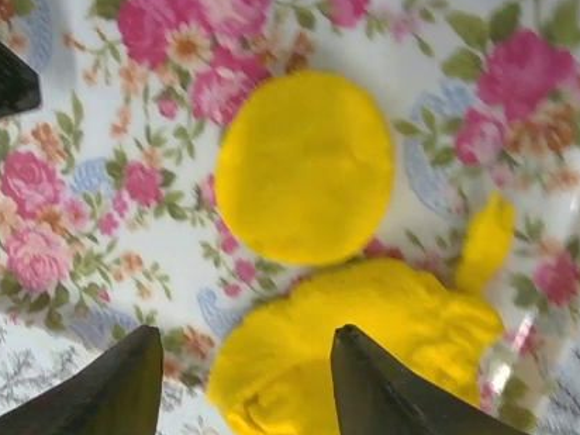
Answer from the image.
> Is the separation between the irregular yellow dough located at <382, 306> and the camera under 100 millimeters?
No
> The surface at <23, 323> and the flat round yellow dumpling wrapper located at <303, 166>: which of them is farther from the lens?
The surface at <23, 323>
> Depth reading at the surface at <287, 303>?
219 millimeters
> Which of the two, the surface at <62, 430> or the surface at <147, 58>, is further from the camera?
The surface at <147, 58>
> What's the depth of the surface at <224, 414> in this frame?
216 millimeters
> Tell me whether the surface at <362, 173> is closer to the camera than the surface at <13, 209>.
Yes
